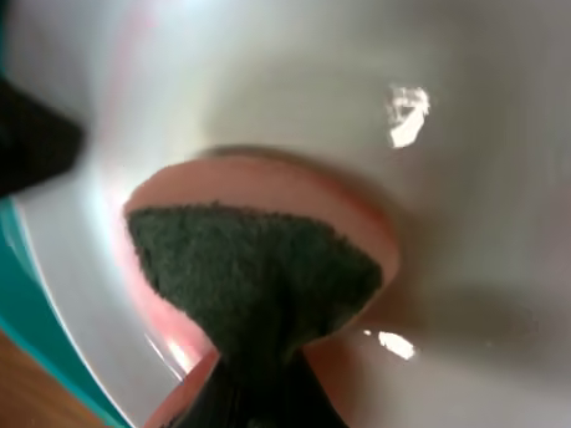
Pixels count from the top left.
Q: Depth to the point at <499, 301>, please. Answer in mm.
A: 92
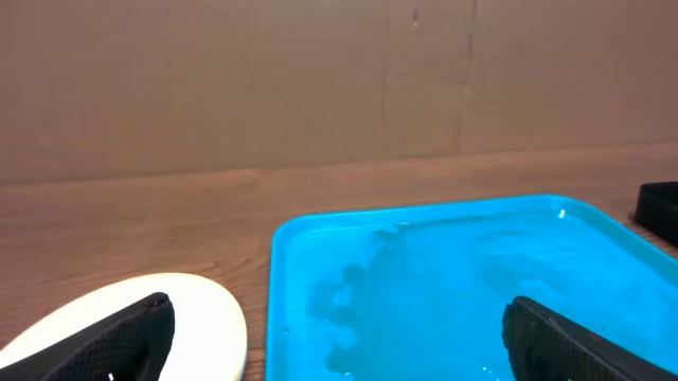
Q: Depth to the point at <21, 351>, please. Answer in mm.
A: 259
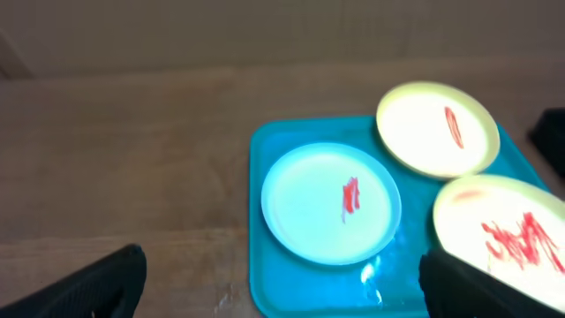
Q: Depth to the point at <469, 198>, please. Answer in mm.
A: 392
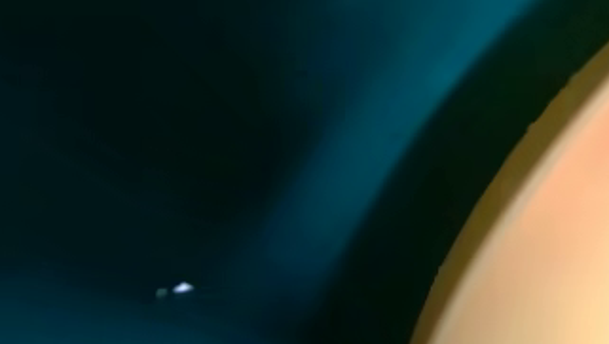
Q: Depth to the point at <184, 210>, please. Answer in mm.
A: 85
